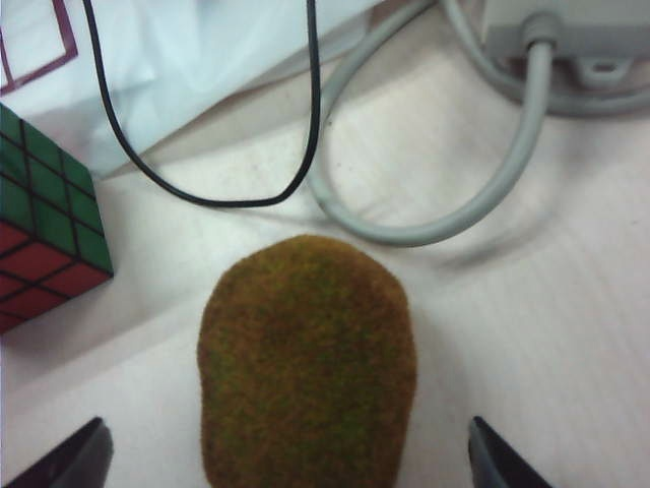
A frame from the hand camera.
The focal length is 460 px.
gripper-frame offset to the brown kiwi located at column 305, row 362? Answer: The arm brings its fingertips to the brown kiwi located at column 305, row 362 by translating the gripper 0.1 in to the right, 0.3 in up and 0.4 in forward.
